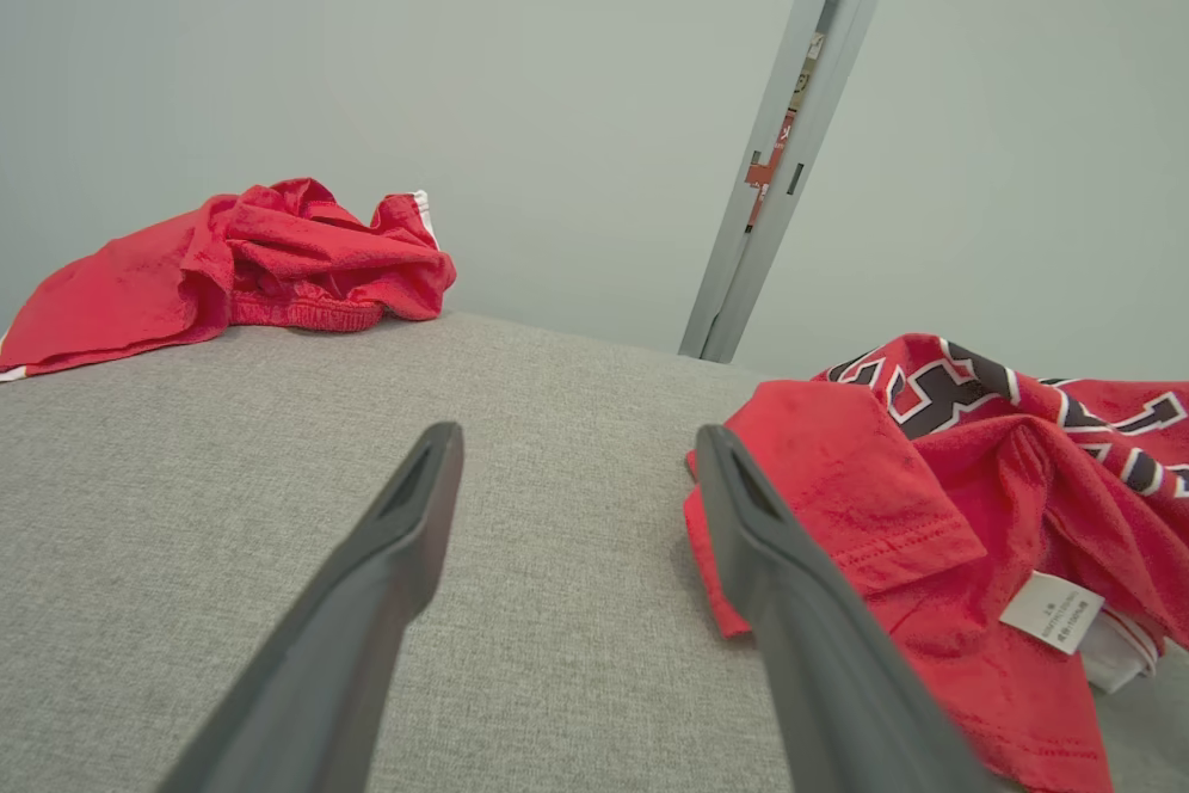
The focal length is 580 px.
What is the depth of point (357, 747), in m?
0.063
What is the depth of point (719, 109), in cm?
62.2
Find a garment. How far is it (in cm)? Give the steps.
Position in the image: (266, 258)
Edge pixels: (193, 212), (211, 337)
Apparent size = √((211 − 193)² + (337 − 212)²) = 126 px
Actual size ≈ 7.6 cm
Depth = focal length × actual size ÷ apparent size = 580 × 7.6 ÷ 126 = 35.0 cm
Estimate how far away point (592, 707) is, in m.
0.199
